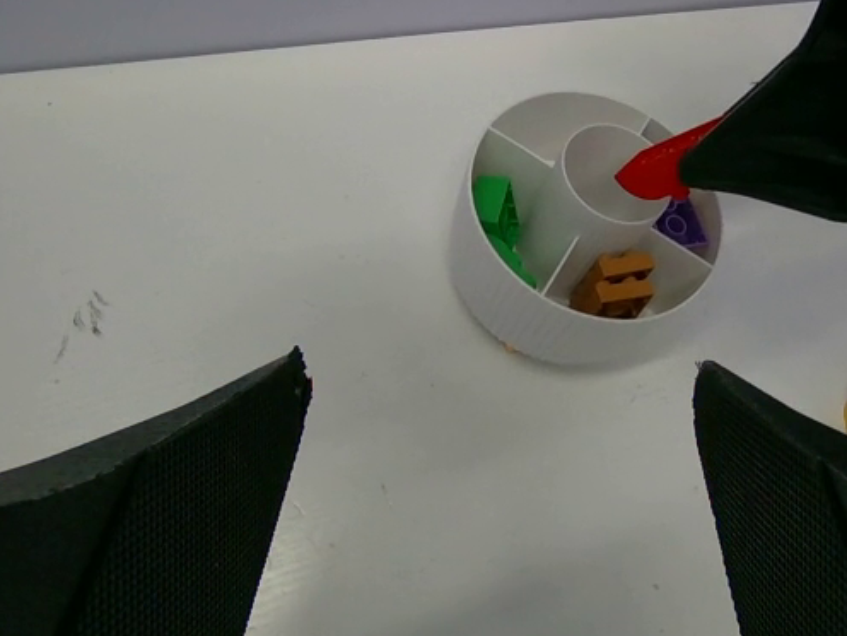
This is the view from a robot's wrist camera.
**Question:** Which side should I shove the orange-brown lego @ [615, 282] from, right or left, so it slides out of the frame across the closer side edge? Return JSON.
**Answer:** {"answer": "left"}

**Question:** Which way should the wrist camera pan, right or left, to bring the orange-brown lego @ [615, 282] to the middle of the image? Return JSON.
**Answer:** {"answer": "right"}

